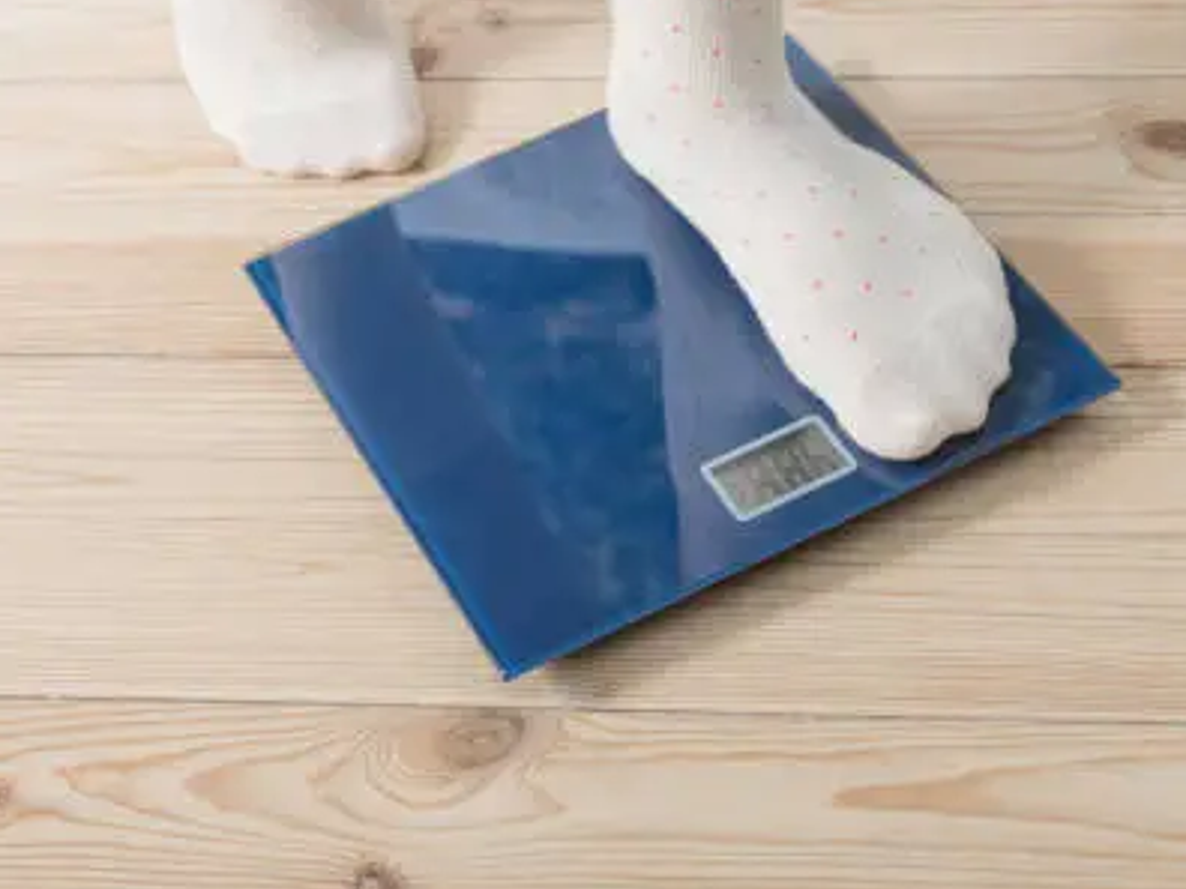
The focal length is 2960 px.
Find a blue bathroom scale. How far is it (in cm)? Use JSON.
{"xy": [597, 390], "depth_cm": 138.9}
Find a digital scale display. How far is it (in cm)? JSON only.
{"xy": [780, 468], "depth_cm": 136.2}
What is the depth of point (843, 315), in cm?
138.1
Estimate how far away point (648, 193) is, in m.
1.480
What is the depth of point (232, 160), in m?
1.530
